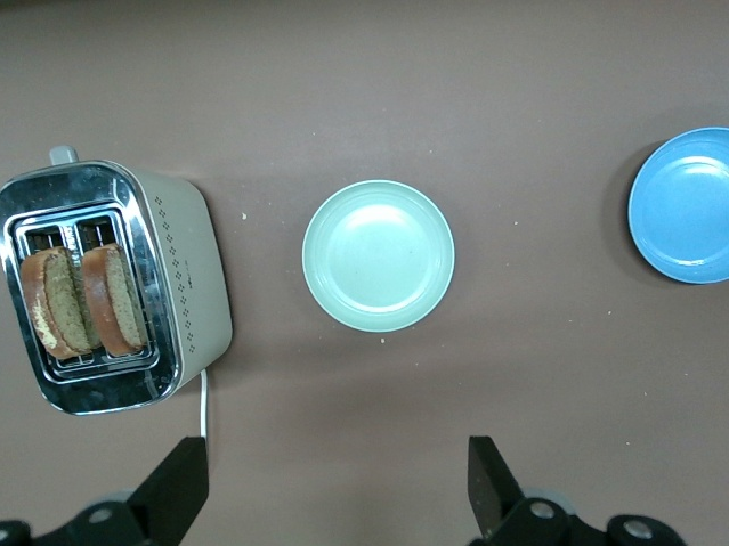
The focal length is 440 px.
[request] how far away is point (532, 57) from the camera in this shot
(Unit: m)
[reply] About 0.567 meters
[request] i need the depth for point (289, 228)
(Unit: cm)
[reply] About 59.8 centimeters
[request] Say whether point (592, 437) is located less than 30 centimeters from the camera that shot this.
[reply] No
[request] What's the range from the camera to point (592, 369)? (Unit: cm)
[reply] About 60.5 centimeters
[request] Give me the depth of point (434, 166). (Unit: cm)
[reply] About 58.4 centimeters
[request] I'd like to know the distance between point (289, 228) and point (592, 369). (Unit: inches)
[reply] About 18.1 inches
